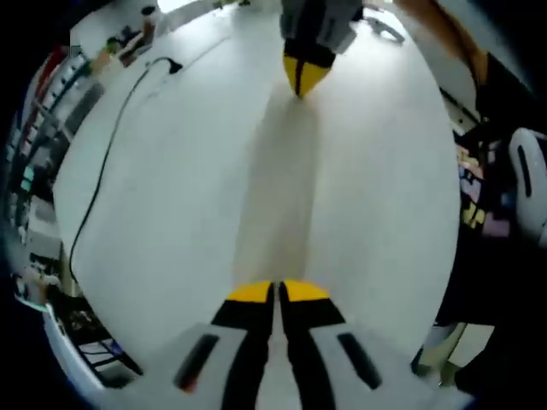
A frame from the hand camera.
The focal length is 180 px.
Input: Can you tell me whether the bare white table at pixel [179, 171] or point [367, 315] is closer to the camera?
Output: Point [367, 315], by the look of it.
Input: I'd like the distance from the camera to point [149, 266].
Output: Approximately 6.6 inches.
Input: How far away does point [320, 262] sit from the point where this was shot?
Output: That's 6.2 inches.
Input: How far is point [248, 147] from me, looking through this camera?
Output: 7.8 inches or so.
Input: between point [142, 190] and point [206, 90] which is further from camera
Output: Probably point [206, 90].
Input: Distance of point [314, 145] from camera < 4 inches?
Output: no
